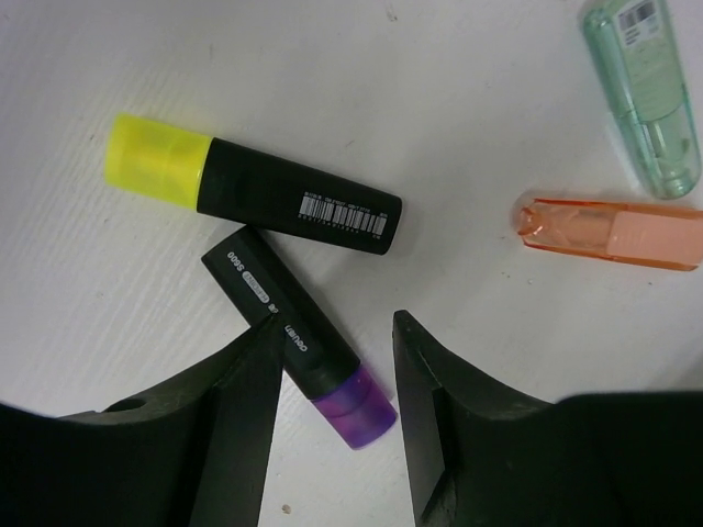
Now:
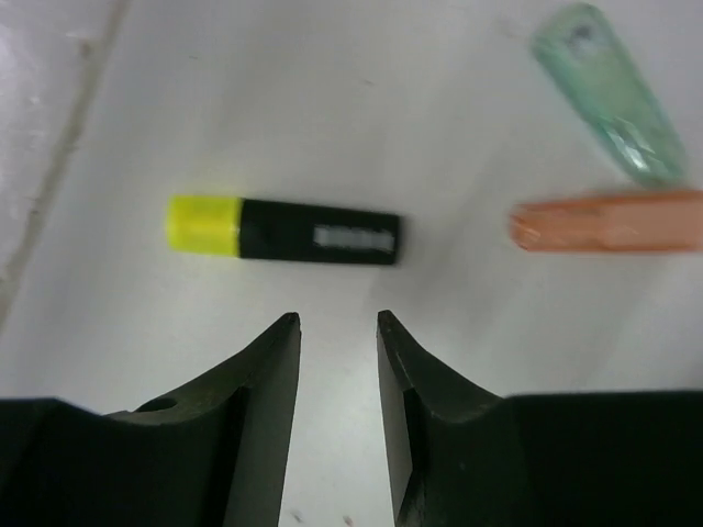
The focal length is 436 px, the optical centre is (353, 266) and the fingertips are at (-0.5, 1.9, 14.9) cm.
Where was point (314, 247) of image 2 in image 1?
[293, 216]
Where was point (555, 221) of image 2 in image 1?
[564, 219]
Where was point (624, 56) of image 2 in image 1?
[676, 50]
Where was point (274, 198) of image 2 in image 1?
[245, 144]
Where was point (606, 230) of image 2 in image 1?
[613, 236]
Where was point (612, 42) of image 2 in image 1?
[668, 30]
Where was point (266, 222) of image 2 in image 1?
[238, 173]
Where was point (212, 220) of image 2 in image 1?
[170, 156]
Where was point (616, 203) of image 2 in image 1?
[628, 209]
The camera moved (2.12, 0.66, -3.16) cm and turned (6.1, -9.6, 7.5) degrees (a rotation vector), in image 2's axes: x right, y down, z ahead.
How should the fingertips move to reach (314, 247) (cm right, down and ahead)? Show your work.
In image 1: (293, 216)
Lens distortion: small
Without the rotation = (293, 216) rotated by (-6.1, 9.6, -7.5) degrees = (364, 266)
Parallax in x = 364 − 314 = 50 px
Pixels from centre = 364 − 353 = 11 px
Depth = (focal length × move right − pixels from centre × move ahead) / parallax = (436 × 2.12 − 11 × (-3.16)) / 50 = (924.32 − (-34.76)) / 50 = 959.08 / 50 = 19.2 cm
Right of the camera = (x − centre x) × depth / focal length = (314 − 353) × 19.2 / 436 = -1.7 cm
Down from the camera = (y − centre y) × depth / focal length = (247 − 266) × 19.2 / 436 = -0.8 cm
Offset = (right, down, depth) − fingertips = (-1.7, -0.8, 19.2) − (-0.5, 1.9, 14.9) = (-1.2, -2.7, 4.3) cm
Would closing now pinch that exact spot? no
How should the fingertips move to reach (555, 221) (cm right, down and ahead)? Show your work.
In image 1: (564, 219)
Lens distortion: small
Without the rotation = (564, 219) rotated by (-6.1, 9.6, -7.5) degrees = (654, 229)
Parallax in x = 654 − 555 = 99 px
Pixels from centre = 654 − 353 = 301 px
Depth = (focal length × move right − pixels from centre × move ahead) / parallax = (436 × 2.12 − 301 × (-3.16)) / 99 = (924.32 − (-951.16)) / 99 = 1875.48 / 99 = 18.9 cm
Right of the camera = (x − centre x) × depth / focal length = (555 − 353) × 18.9 / 436 = 8.8 cm
Down from the camera = (y − centre y) × depth / focal length = (221 − 266) × 18.9 / 436 = -2.0 cm
Offset = (right, down, depth) − fingertips = (8.8, -2.0, 18.9) − (-0.5, 1.9, 14.9) = (9.3, -3.9, 4.0) cm
Would closing now pinch that exact spot? no
